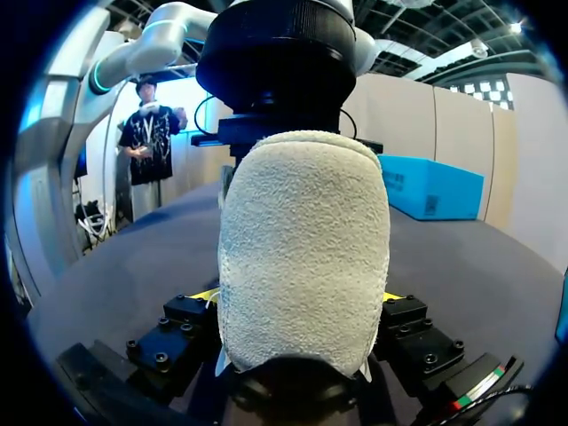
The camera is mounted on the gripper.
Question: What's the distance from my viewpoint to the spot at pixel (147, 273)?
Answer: Somewhere near 159 mm.

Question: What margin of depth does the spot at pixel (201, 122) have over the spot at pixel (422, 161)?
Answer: That's about 1246 mm.

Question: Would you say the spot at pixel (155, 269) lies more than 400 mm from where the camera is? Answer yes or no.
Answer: no

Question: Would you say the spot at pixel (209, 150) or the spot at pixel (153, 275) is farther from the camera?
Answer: That would be the spot at pixel (209, 150).

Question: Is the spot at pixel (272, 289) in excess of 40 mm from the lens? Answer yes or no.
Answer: yes

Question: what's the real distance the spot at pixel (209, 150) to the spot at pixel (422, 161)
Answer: Around 1920 mm.

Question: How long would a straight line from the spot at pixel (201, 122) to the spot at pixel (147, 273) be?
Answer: Looks like 1960 mm.

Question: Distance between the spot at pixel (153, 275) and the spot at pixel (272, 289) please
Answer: About 191 mm, straight-line.

